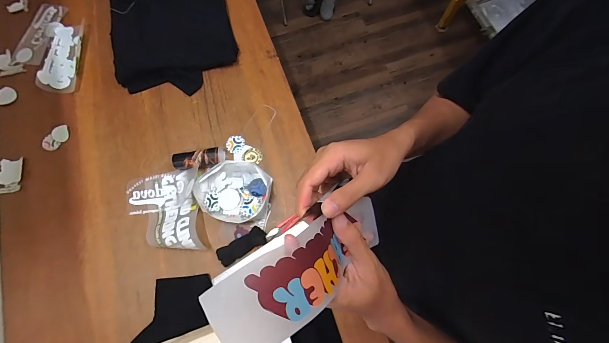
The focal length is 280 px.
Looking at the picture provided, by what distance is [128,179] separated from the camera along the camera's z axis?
81.8 centimetres

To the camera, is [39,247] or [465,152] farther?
[39,247]

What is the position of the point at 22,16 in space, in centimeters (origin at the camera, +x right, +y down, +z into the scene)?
(-101.0, -55.7, 101.6)

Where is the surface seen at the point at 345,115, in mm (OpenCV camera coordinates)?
(248, -344, 1728)

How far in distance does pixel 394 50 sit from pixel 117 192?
1.75 meters

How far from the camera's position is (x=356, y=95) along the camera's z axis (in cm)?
178.7

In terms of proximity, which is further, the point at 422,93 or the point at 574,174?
the point at 422,93

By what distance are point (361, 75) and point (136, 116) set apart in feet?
4.44

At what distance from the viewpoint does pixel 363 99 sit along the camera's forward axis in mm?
1771

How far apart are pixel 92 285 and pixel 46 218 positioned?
0.24 meters

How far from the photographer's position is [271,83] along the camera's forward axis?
90.6 cm

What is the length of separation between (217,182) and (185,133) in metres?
0.19

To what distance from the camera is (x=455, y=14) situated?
1.78m

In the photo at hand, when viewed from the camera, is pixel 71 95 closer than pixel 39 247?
No

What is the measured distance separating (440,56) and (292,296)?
203.8 centimetres

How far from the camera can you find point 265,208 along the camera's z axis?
77.8 cm

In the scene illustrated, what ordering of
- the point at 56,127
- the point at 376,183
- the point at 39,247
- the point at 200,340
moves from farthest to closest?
the point at 56,127 → the point at 39,247 → the point at 200,340 → the point at 376,183

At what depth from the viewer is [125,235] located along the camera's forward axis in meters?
0.77

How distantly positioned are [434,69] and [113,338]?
79.88 inches

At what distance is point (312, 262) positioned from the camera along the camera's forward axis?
0.22m

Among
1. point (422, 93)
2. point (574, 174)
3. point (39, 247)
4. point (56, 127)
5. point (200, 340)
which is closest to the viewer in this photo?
point (574, 174)

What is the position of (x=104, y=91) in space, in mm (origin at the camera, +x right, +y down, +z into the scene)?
(-632, -253, 897)

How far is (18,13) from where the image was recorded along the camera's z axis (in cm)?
101.5
